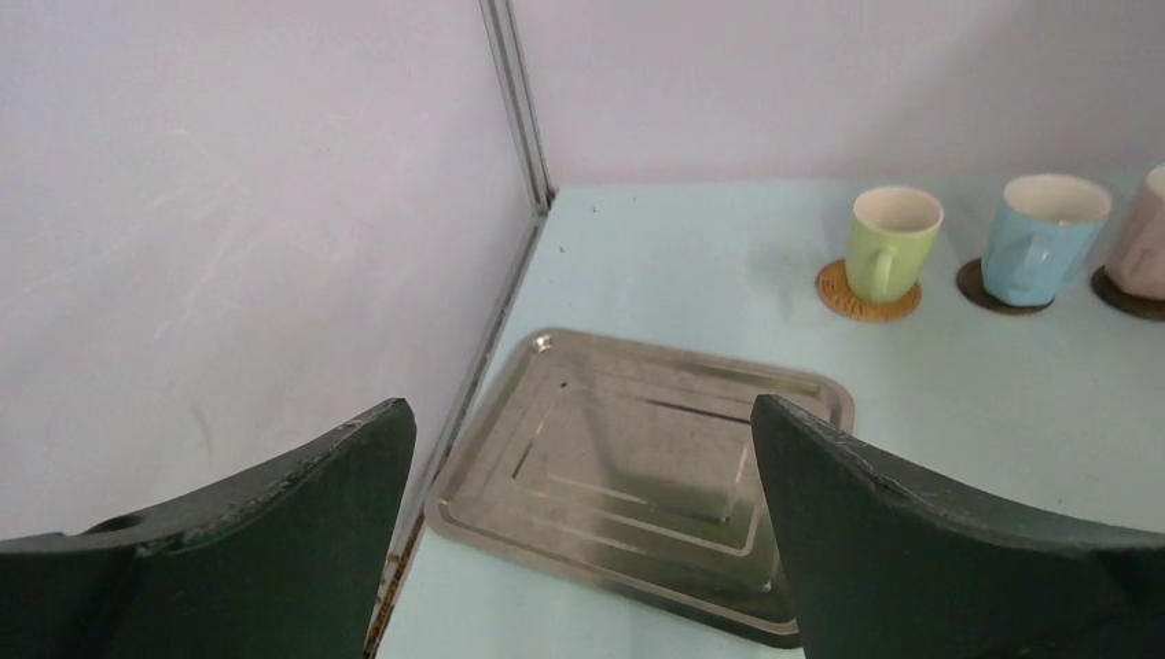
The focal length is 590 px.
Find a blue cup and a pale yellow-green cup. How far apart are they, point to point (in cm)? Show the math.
Blue cup: at (1054, 212), depth ≈ 56.9 cm
Pale yellow-green cup: at (896, 209), depth ≈ 60.3 cm
Offset in the image plane ≈ 13.8 cm
Depth offset = 60.3 − 56.9 = 3.4 cm
Straight-line distance = √(offset in the image plane² + depth offset²) = √(13.8² + 3.4²) = 14.2 cm
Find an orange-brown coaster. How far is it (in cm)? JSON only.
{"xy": [838, 298], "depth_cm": 65.4}
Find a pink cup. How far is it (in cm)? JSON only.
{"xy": [1134, 267], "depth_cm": 56.5}
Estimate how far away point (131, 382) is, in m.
0.325
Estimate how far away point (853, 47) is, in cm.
71.3
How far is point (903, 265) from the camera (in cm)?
57.7
